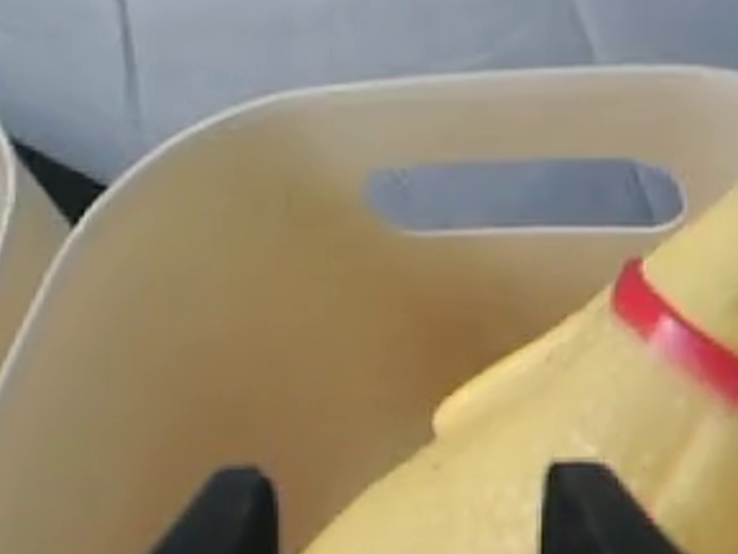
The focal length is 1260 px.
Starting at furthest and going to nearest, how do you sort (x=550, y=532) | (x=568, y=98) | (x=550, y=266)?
(x=550, y=266)
(x=568, y=98)
(x=550, y=532)

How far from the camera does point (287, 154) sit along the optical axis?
0.295m

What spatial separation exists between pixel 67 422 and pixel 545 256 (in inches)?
4.82

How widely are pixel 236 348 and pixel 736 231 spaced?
0.149 m

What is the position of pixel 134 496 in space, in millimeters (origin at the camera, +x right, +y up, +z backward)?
(-53, -50, -292)

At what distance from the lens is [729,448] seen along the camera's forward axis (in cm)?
19.8

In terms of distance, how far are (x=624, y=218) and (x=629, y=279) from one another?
0.295m

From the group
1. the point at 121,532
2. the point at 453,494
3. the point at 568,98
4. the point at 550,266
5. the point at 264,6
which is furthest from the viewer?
the point at 264,6

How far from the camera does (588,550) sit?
97 millimetres

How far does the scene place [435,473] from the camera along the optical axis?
0.728ft

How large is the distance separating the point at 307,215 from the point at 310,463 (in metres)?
0.074

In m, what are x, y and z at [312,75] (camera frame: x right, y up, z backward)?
(-0.024, 0.088, -0.544)

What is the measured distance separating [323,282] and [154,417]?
0.057 metres

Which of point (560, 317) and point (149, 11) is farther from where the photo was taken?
point (149, 11)

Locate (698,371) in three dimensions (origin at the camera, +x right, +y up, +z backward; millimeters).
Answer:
(53, -15, -201)

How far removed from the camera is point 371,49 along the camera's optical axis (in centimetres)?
51.7

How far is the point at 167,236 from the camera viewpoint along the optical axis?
0.294 meters

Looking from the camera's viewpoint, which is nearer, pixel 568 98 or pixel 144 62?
pixel 568 98

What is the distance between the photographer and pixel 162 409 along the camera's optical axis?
30.0 centimetres

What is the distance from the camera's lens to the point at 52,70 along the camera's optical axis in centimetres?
59.7

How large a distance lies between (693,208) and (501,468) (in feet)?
0.297

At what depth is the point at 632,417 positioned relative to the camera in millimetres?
204

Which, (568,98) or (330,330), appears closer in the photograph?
(568,98)
